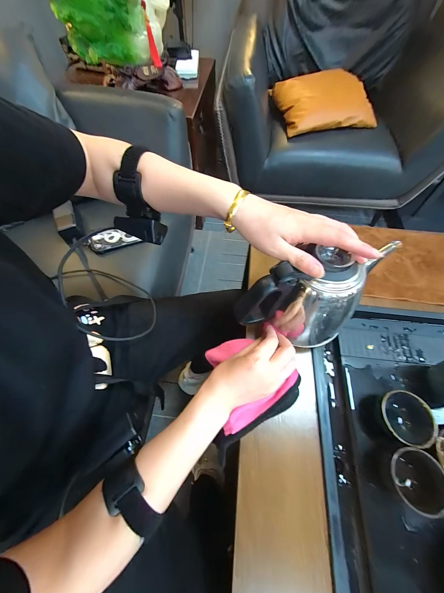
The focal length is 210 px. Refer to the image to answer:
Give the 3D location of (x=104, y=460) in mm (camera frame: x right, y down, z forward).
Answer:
(-137, 192, 243)

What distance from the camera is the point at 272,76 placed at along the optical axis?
1.165 meters

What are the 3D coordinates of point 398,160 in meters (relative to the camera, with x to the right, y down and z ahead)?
(0.799, -0.617, 0.943)

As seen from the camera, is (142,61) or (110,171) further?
(142,61)

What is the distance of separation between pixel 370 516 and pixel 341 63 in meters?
1.839

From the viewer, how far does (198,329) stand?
439mm

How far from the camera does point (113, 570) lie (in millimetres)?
191

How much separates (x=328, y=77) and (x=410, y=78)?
1.331ft

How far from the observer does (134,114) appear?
612 millimetres

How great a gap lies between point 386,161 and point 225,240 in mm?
827

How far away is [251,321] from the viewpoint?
308mm

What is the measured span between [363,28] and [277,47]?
1.431 ft

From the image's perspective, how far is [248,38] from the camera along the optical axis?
861 millimetres

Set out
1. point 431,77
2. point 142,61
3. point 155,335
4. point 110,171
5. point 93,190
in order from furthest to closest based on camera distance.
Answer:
point 431,77 → point 142,61 → point 155,335 → point 93,190 → point 110,171

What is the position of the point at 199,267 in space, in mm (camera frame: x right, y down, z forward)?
(-121, -152, 1092)

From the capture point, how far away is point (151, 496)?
8.36 inches

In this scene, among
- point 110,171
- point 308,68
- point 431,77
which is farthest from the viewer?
point 308,68

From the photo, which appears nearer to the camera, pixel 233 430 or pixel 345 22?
pixel 233 430

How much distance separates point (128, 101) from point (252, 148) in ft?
1.911

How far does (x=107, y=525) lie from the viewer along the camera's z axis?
19.6 centimetres

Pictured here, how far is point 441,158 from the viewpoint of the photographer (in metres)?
0.881

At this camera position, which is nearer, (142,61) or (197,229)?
(142,61)

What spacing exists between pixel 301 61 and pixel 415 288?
1.377 metres
